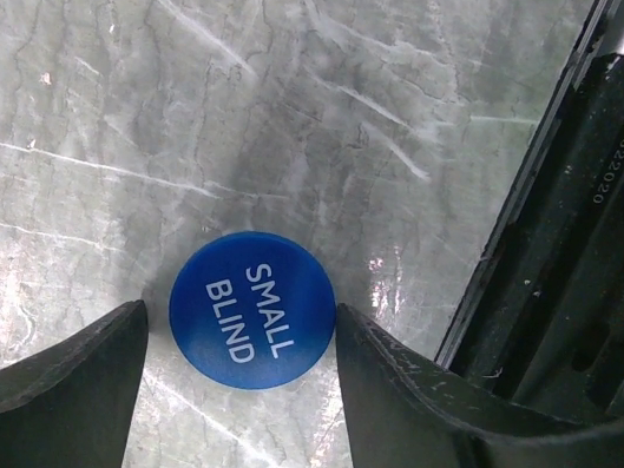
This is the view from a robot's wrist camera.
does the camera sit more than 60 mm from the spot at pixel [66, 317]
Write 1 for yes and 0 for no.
1
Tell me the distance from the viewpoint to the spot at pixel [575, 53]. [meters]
Approx. 0.142 m
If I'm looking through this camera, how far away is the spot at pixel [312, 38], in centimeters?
Approx. 13.4 cm
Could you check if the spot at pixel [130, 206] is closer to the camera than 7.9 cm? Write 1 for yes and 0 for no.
0
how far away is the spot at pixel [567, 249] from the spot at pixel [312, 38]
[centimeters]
Approx. 9.2 cm
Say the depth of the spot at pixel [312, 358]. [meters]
Approx. 0.149 m
